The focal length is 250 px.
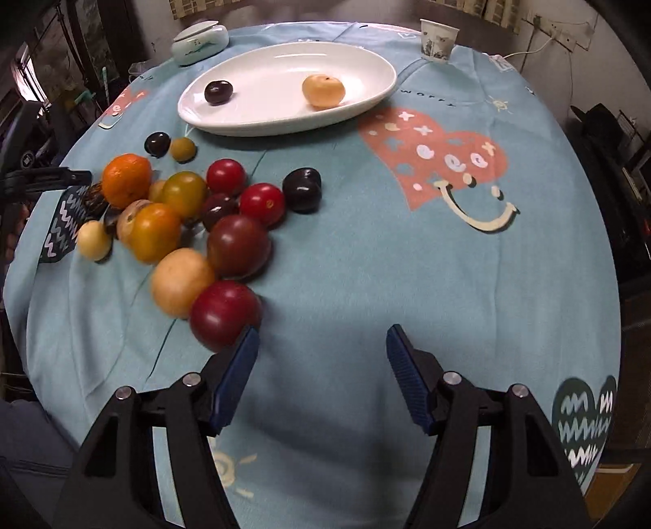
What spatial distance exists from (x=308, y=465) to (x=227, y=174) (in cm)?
19.9

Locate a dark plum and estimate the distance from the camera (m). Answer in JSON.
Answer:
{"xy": [218, 92], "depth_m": 0.220}

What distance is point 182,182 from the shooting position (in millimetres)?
154

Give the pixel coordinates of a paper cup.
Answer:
[438,34]

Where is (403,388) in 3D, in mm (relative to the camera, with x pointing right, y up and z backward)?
(33, -50, -90)

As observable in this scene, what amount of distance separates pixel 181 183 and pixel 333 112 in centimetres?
12.8

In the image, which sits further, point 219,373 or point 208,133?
point 208,133

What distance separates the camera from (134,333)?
139mm

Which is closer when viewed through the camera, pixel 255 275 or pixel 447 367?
pixel 447 367

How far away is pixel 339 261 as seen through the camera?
6.22 inches

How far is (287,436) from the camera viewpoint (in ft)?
0.377

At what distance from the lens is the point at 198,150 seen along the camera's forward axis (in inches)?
8.29

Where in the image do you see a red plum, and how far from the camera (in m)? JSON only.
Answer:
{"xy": [223, 315], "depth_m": 0.112}

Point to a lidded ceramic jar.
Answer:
(199, 42)

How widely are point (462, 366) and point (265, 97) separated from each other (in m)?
0.316

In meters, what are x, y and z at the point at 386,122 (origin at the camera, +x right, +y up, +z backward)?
(0.063, 0.141, -0.211)

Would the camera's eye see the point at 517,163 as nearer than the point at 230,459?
No

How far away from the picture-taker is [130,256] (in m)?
0.165

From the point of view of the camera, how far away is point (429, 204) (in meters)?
0.172

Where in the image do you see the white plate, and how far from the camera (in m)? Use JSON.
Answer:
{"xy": [276, 101], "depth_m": 0.230}

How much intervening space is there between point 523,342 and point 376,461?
4.81 inches

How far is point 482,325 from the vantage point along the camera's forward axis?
13.3 centimetres

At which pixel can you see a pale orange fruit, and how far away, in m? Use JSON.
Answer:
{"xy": [323, 90], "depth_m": 0.191}
